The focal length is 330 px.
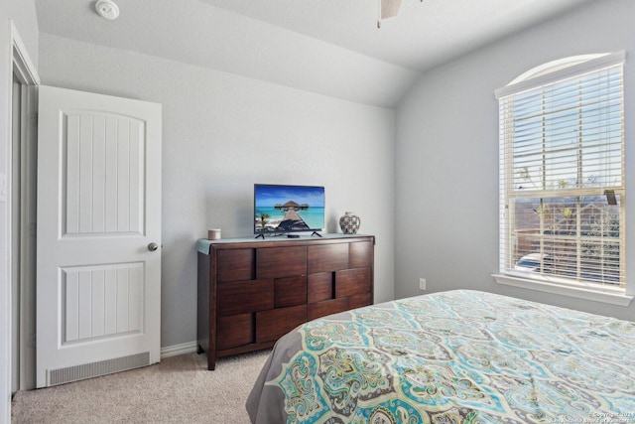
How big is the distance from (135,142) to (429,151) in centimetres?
284

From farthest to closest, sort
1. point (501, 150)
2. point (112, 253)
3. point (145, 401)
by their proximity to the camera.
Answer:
point (501, 150), point (112, 253), point (145, 401)

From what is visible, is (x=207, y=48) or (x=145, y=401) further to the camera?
(x=207, y=48)

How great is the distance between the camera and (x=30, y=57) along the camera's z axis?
6.85 feet

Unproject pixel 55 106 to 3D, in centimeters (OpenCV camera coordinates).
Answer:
(-178, -71, 226)

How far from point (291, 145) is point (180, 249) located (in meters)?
1.45

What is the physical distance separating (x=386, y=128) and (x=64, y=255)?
3369 mm

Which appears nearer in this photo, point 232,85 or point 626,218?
point 626,218

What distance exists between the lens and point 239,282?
2.60 m

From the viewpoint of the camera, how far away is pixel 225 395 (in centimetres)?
215

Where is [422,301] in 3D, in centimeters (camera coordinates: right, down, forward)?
(58, 49, 185)

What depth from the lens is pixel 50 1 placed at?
218 centimetres

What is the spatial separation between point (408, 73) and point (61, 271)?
361 cm

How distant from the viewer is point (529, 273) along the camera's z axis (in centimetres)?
283

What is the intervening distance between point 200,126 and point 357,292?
2.09 m

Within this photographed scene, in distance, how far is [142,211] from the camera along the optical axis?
2.55 meters

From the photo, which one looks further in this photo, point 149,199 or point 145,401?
point 149,199

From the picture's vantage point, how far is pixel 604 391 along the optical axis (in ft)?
3.08

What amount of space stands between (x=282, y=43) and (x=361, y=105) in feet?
4.17

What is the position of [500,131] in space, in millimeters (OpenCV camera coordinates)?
(1651, -725, 3012)

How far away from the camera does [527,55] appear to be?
9.11ft

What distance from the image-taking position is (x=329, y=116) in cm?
363

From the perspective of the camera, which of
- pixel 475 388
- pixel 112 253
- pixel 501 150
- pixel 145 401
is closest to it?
pixel 475 388
